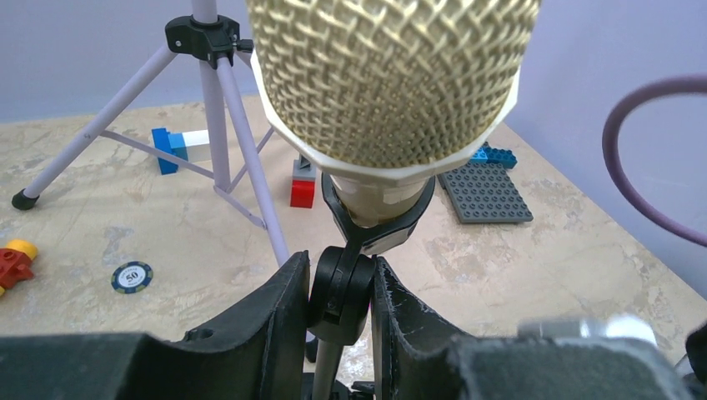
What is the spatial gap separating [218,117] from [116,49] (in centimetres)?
31.5

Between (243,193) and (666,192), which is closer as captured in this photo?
(243,193)

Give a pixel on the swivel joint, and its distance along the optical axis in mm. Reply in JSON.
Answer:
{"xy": [340, 287], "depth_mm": 115}

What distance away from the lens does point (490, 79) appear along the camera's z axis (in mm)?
65

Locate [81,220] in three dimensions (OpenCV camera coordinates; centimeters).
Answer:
(-33.7, 2.1, 43.0)

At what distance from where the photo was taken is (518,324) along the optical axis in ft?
1.386

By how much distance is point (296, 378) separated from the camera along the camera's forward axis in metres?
0.103

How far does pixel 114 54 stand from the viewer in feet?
1.766

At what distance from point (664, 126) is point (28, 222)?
2.976 ft

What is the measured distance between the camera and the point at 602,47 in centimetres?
62.2

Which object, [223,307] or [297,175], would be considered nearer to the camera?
[223,307]

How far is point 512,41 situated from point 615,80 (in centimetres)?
72.3

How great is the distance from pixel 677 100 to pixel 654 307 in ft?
1.060

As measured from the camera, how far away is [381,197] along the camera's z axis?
0.101 meters

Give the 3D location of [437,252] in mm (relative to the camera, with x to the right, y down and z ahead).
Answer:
(112, 71, 512)

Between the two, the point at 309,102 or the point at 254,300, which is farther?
the point at 254,300

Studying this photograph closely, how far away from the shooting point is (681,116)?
55.4 cm

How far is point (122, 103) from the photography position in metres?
0.343
